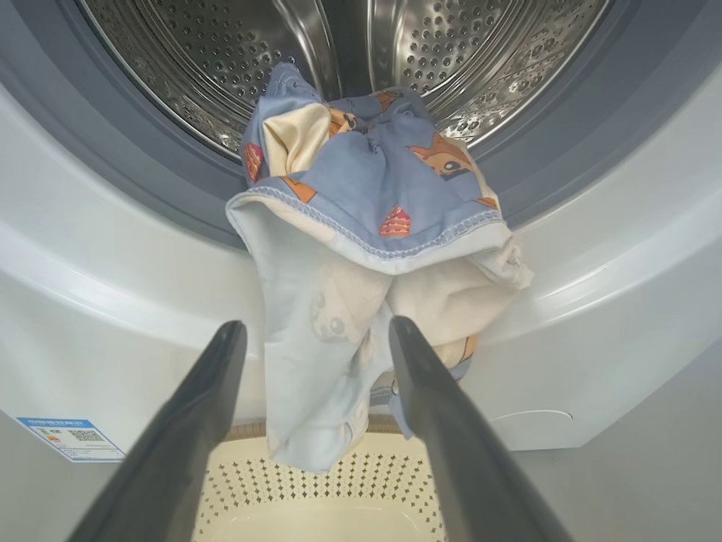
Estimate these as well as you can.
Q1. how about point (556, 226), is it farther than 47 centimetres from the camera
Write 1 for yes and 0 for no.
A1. 0

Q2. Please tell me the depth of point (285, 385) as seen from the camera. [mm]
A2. Approx. 207 millimetres

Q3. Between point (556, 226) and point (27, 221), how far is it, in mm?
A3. Approx. 321 millimetres

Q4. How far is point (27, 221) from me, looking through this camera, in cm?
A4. Approx. 20.1 centimetres

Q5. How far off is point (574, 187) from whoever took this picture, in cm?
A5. Approx. 21.5 centimetres

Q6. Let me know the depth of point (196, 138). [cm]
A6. Approx. 25.7 centimetres

